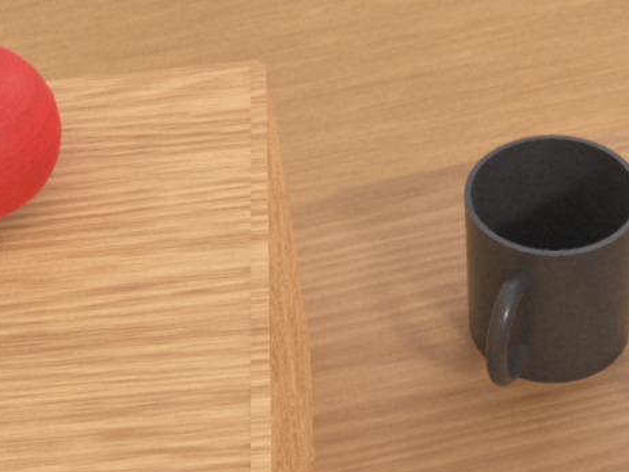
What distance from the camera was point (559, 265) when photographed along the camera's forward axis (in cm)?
61.3

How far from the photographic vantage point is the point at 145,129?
0.562 m

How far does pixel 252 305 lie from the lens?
1.585ft

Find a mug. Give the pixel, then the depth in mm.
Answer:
[551,286], 623 mm

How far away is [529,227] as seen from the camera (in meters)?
0.709

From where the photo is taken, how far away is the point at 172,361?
46.9 centimetres

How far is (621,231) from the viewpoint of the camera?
0.615m

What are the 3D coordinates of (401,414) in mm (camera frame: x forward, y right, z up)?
(670, 44, -90)

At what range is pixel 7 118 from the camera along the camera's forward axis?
1.608 ft

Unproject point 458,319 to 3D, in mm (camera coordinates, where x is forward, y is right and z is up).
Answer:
(710, 77, -44)

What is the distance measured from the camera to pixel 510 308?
60.9 centimetres
